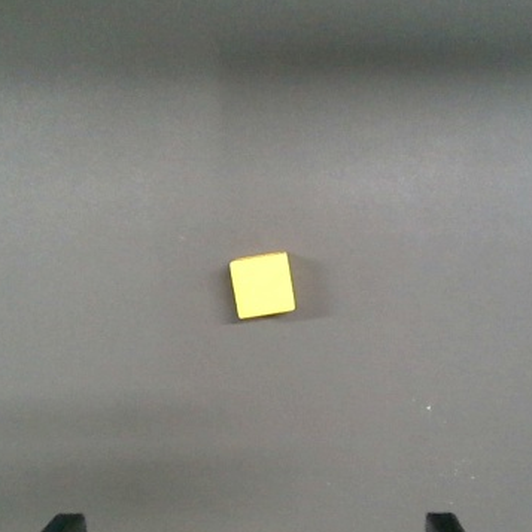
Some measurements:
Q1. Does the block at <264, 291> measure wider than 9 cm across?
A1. Nope

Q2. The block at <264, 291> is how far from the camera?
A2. 0.496 m

